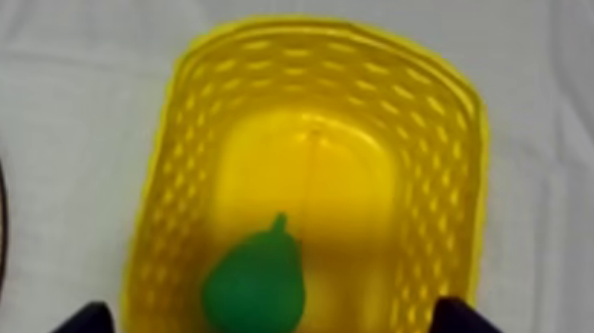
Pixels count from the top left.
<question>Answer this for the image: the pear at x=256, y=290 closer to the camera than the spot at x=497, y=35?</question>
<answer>yes</answer>
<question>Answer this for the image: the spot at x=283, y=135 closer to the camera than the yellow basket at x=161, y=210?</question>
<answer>no</answer>
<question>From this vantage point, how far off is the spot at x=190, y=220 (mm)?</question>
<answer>The spot at x=190, y=220 appears at a camera distance of 345 millimeters.</answer>
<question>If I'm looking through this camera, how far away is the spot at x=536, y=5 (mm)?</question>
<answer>From the viewpoint of this photo, the spot at x=536, y=5 is 448 millimeters away.</answer>
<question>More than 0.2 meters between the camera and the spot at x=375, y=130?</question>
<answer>yes</answer>
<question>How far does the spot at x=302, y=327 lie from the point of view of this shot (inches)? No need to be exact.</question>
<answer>The spot at x=302, y=327 is at a depth of 14 inches.</answer>
